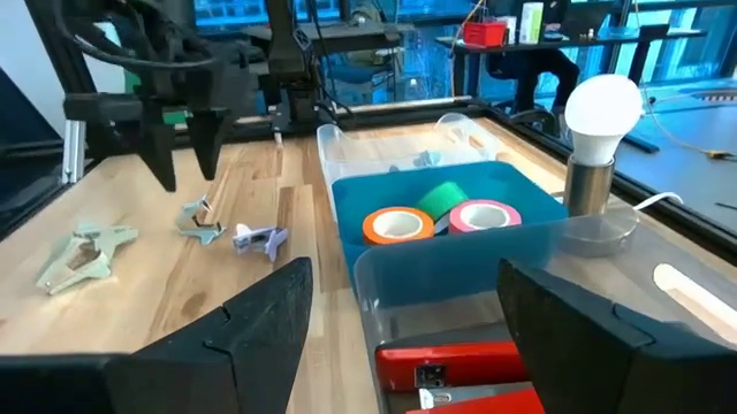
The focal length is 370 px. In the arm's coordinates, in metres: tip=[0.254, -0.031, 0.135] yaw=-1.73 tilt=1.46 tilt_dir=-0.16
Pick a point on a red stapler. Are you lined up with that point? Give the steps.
Red stapler: at (461, 370)
Going straight down, the gripper lands: below the picture
Offset right in the picture ≈ 0.030 m
Offset up in the picture ≈ 0.057 m
Picture right, in the arm's axes = (cos(yaw), sin(yaw)) = (cos(-1.73), sin(-1.73)) = (-0.159, -0.987)
Picture up, in the arm's axes = (-sin(yaw), cos(yaw)) = (0.987, -0.159)
Move = offset right × picture right + offset up × picture up = 0.030 × (-0.159, -0.987) + 0.057 × (0.987, -0.159) = (0.051, -0.039) m
New position = tip + move = (0.254, -0.031) + (0.051, -0.039) = (0.305, -0.070) m
Length of the move = √(0.051² + (-0.039)²) = 0.064 m
Lined up (within 0.02 m)? 0.064 ≥ 0.02, so no
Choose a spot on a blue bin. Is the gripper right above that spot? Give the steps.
Blue bin: at (380, 270)
Going straight down, the gripper lands: below the picture
Offset right in the picture ≈ -0.013 m
Offset up in the picture ≈ 0.117 m
Picture right, in the arm's axes = (cos(yaw), sin(yaw)) = (cos(-1.73), sin(-1.73)) = (-0.159, -0.987)
Picture up, in the arm's axes = (-sin(yaw), cos(yaw)) = (0.987, -0.159)
Move = offset right × picture right + offset up × picture up = -0.013 × (-0.159, -0.987) + 0.117 × (0.987, -0.159) = (0.118, -0.006) m
New position = tip + move = (0.254, -0.031) + (0.118, -0.006) = (0.372, -0.037) m
Length of the move = √(0.118² + (-0.006)²) = 0.118 m
Lined up (within 0.02 m)? 0.118 ≥ 0.02, so no
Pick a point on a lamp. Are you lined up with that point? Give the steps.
Lamp: at (598, 143)
Going straight down, the gripper lands: below the picture
Offset right in the picture ≈ 0.183 m
Offset up in the picture ≈ 0.225 m
Picture right, in the arm's axes = (cos(yaw), sin(yaw)) = (cos(-1.73), sin(-1.73)) = (-0.159, -0.987)
Picture up, in the arm's axes = (-sin(yaw), cos(yaw)) = (0.987, -0.159)
Move = offset right × picture right + offset up × picture up = 0.183 × (-0.159, -0.987) + 0.225 × (0.987, -0.159) = (0.193, -0.216) m
New position = tip + move = (0.254, -0.031) + (0.193, -0.216) = (0.447, -0.247) m
Length of the move = √(0.193² + (-0.216)²) = 0.290 m
Lined up (within 0.02 m)? 0.290 ≥ 0.02, so no
